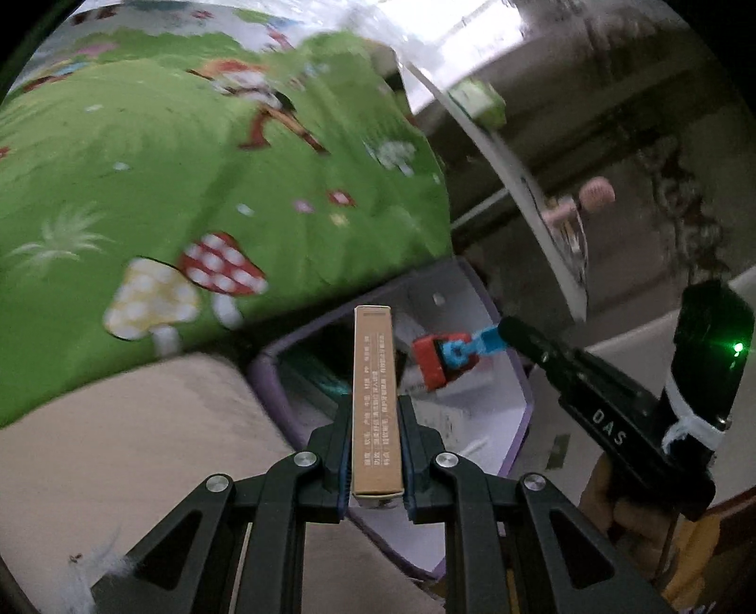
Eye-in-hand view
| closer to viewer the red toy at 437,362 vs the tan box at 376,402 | tan box |
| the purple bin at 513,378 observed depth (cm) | 38 |
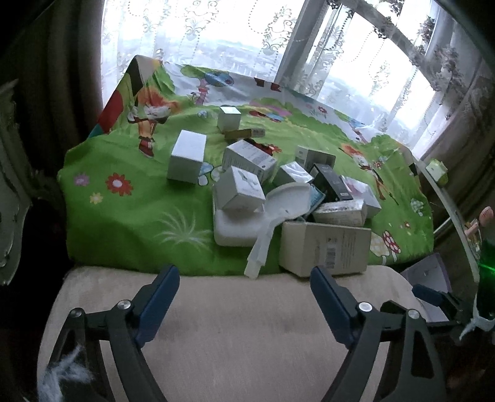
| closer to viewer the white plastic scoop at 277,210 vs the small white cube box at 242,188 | small white cube box |
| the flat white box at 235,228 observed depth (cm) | 19 |
